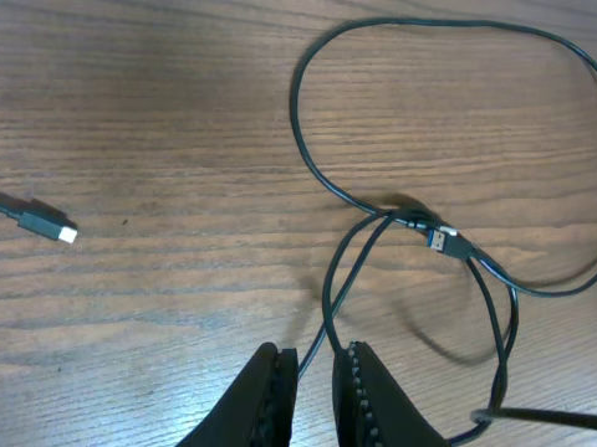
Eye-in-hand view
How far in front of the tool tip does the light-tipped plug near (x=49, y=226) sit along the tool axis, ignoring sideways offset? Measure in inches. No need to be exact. Roughly 5 inches
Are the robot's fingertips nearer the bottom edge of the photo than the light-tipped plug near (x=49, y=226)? Yes
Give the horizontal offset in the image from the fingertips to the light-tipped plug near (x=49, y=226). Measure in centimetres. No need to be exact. 14 centimetres to the left
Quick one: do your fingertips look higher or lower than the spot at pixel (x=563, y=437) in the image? Higher
